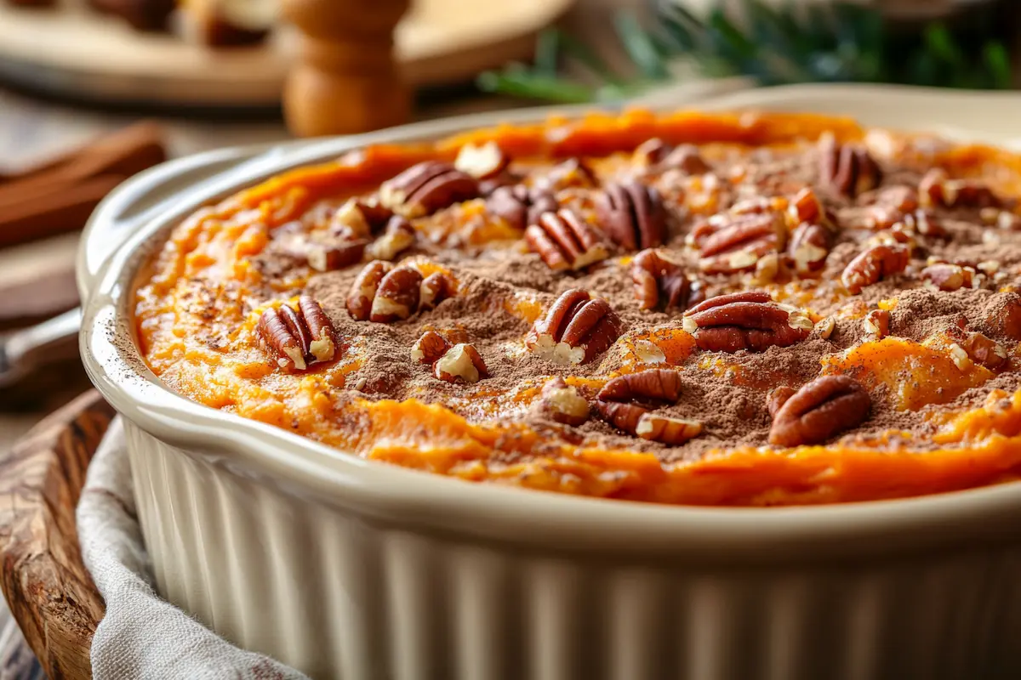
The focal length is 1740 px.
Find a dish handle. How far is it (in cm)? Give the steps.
Position in the image: (165, 200)
Edges: (77, 251), (306, 143)
Span in pixels = √((306 - 77)² + (251 - 143)²) = 253 px
Real span ≈ 7.0 cm
Depth = focal length · real span / span in pixels = 1740 · 7.0 / 253 = 48.1 cm
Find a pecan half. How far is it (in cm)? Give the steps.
Position in the image: (745, 323)
Edges: (682, 322), (812, 325)
Span in pixels = √((812 - 682)² + (325 - 322)²) = 130 px
Real span ≈ 3.1 cm
Depth = focal length · real span / span in pixels = 1740 · 3.1 / 130 = 41.5 cm
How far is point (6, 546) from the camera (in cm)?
42.1
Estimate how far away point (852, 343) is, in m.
0.405
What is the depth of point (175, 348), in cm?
41.0
